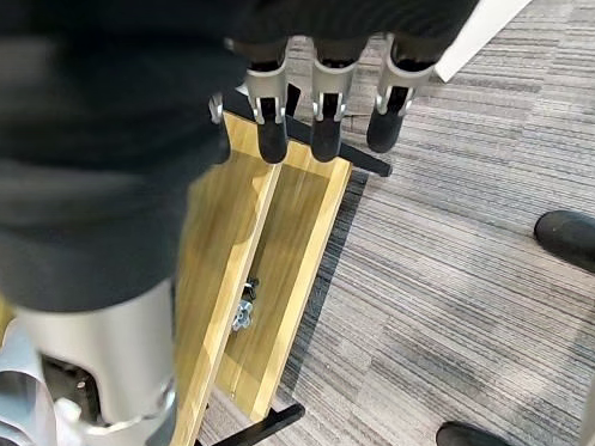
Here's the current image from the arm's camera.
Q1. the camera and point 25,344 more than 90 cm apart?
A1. No

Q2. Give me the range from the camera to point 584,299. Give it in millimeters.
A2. 560 mm

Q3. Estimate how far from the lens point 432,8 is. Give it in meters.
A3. 0.070 m

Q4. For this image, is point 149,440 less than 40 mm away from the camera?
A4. No

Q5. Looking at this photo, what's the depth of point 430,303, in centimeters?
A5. 67.3 cm

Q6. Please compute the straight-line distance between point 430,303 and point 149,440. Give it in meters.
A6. 0.660 m

